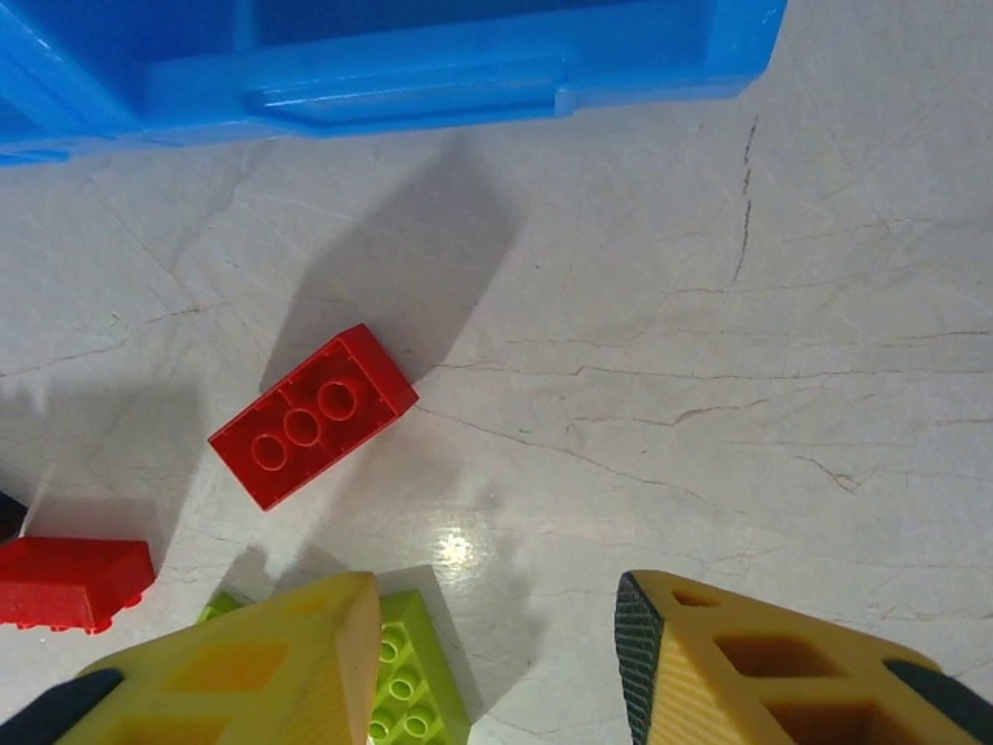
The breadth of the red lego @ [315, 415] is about 0.03m.
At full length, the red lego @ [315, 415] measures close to 0.07m.
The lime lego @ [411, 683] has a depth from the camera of 0.22m.
